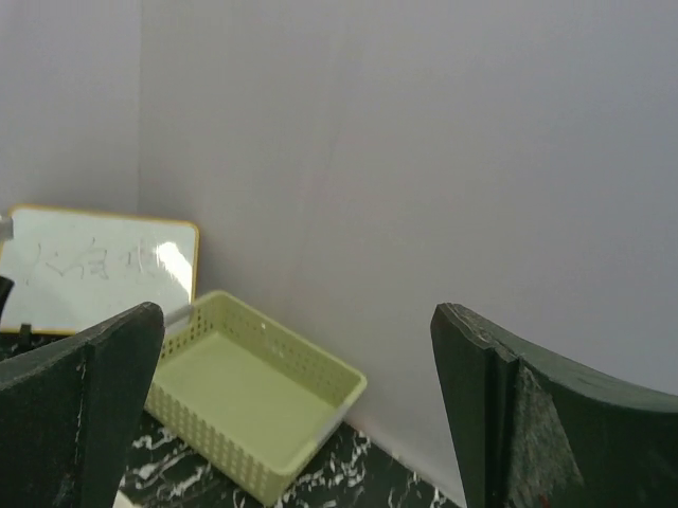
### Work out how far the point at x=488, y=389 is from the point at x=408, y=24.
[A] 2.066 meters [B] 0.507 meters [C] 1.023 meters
B

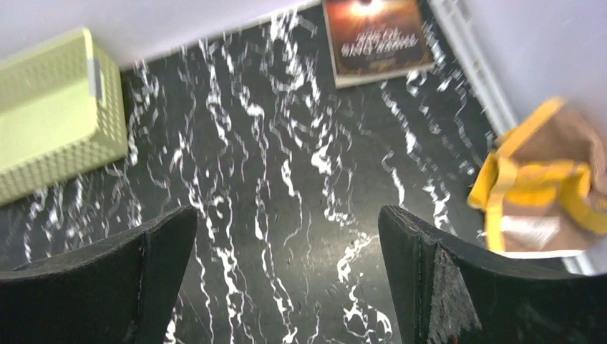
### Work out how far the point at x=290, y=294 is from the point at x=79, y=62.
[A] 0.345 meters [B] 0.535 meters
B

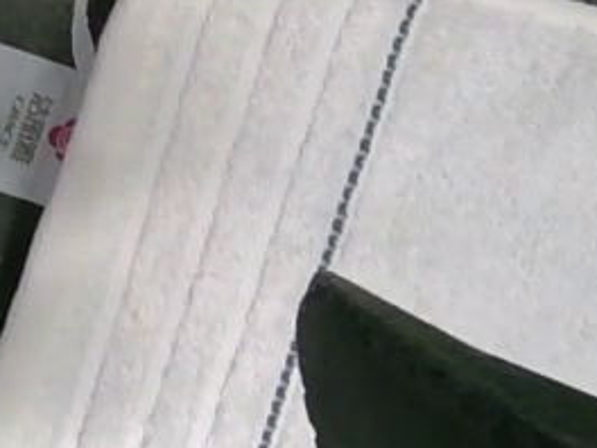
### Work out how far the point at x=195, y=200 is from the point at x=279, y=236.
0.021 meters

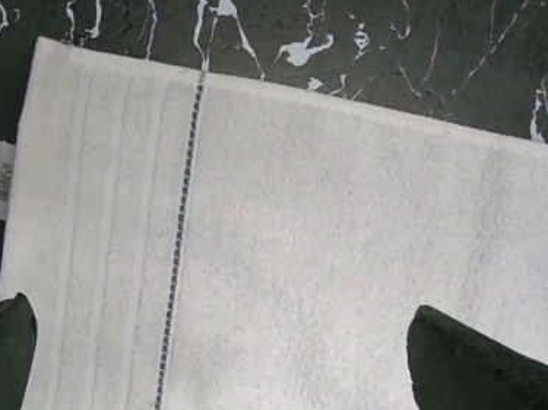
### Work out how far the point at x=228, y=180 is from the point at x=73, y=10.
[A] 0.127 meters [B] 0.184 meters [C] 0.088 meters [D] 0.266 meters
C

